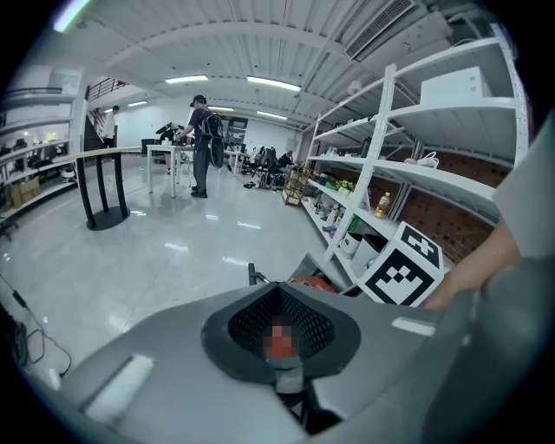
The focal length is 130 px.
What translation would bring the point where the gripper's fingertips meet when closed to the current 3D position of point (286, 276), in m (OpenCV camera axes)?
(0.067, 0.394, 0.872)

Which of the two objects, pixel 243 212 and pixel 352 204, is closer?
pixel 352 204

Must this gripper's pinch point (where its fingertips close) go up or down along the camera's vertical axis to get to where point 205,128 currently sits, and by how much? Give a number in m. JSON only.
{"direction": "up", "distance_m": 1.273}

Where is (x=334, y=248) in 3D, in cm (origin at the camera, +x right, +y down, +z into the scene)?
(55.5, 28.2, 119.7)

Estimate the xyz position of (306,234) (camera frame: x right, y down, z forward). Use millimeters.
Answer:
(385, 198, 1681)

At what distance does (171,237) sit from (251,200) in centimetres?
151.8

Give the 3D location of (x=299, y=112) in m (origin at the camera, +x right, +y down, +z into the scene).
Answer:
(0.876, -4.163, 4.223)

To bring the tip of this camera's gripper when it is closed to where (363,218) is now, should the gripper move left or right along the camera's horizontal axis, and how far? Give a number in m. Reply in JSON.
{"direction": "right", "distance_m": 0.660}

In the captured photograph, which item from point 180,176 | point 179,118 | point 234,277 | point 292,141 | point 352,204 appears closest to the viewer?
point 234,277

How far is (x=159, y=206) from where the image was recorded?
1368mm

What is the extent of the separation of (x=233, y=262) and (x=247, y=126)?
639.3 centimetres

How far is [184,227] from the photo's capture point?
117.9 cm

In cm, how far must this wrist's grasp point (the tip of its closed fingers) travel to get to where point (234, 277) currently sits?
88.9

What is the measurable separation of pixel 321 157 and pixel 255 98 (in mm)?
4015

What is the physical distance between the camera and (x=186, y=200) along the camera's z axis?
1707mm

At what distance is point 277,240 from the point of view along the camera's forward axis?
140.5cm

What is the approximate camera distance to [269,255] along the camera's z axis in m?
1.16

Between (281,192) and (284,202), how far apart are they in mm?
767

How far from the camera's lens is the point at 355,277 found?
85.2 centimetres

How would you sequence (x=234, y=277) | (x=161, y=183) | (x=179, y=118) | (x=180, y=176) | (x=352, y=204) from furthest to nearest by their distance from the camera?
(x=179, y=118) > (x=180, y=176) > (x=161, y=183) > (x=352, y=204) > (x=234, y=277)

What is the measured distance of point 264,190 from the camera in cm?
323.2

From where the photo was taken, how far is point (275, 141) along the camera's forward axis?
18.310 ft

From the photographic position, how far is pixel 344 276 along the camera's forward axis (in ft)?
3.60

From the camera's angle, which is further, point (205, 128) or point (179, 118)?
point (179, 118)

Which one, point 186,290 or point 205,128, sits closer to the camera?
point 186,290

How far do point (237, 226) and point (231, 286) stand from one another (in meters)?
0.77

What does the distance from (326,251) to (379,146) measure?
3.557ft
